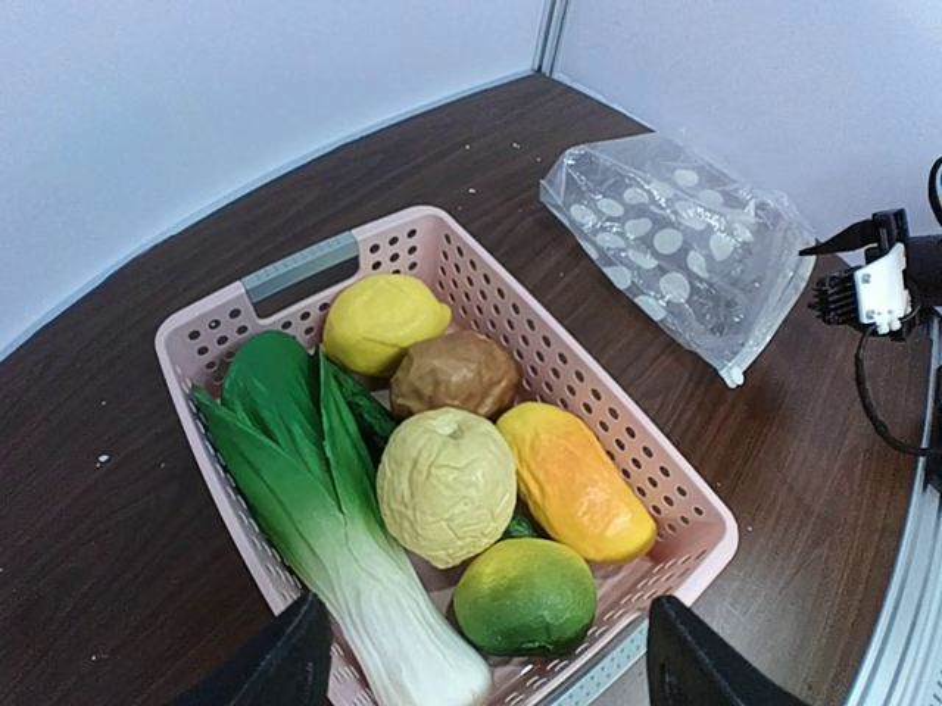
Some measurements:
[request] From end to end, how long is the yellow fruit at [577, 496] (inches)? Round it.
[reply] 4
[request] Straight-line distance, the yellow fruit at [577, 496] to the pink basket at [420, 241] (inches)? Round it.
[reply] 8
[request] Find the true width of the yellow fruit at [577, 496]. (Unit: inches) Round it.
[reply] 2
